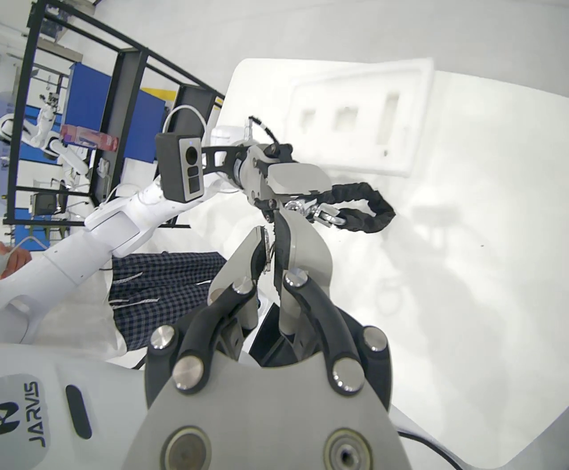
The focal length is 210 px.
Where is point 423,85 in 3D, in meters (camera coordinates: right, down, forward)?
(0.258, -0.243, 0.350)

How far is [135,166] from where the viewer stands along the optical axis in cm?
233.2

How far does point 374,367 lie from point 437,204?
1.342 ft

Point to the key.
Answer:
(266, 245)

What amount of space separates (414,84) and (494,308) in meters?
0.406

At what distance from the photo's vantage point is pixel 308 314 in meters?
0.075

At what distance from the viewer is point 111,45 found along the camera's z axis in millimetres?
839

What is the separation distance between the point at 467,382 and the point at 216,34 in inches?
95.76

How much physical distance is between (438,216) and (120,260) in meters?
0.945

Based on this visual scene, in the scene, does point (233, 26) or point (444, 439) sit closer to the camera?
point (444, 439)

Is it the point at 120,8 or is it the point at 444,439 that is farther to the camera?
the point at 120,8

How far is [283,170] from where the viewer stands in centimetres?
20.0

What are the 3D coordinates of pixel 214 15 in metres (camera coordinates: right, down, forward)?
(-0.543, -1.783, 1.699)

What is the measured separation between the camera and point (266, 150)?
0.230 m

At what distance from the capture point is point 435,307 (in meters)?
0.362

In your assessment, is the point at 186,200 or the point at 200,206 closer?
the point at 186,200

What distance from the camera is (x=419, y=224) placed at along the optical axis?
15.06 inches

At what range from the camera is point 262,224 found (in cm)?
59.8
